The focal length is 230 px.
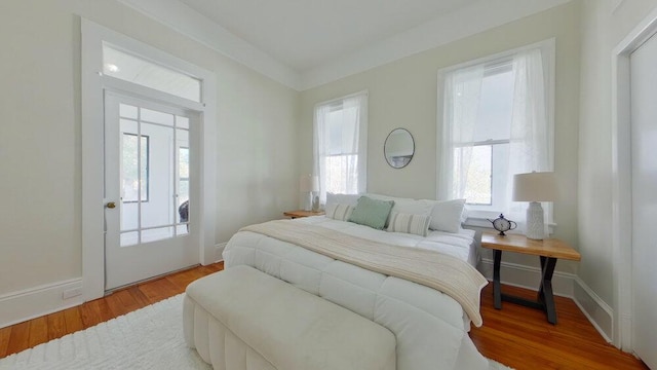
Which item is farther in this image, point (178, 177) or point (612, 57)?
point (178, 177)

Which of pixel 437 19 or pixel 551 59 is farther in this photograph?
pixel 437 19

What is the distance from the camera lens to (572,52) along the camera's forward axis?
2.24m

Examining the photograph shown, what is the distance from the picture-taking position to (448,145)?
9.31ft

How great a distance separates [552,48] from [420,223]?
2.14 m

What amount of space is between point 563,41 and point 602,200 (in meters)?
1.58

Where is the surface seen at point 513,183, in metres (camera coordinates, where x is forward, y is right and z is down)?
(2.17, 1.71, -0.01)

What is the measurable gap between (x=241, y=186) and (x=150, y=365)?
2.37 meters

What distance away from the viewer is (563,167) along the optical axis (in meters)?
2.30

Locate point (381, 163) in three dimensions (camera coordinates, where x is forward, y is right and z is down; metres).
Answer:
(3.42, 0.77, -0.31)

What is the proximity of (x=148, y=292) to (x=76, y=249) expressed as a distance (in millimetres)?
720

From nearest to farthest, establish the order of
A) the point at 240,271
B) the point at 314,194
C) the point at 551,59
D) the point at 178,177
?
the point at 240,271 < the point at 551,59 < the point at 178,177 < the point at 314,194

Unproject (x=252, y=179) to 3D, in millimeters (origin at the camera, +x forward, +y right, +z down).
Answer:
(3654, -1190, -88)

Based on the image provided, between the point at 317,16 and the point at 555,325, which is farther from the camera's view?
the point at 317,16

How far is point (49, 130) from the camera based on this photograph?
77.2 inches

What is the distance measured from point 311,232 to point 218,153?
1.94 metres

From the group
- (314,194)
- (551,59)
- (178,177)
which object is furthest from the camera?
(314,194)

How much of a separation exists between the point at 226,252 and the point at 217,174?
1.38 meters

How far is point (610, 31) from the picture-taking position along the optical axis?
1745 millimetres

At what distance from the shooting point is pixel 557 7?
2287 millimetres

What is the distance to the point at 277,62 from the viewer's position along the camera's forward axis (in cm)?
396

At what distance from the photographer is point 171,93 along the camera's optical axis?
2785mm

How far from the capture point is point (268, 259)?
1.82 meters
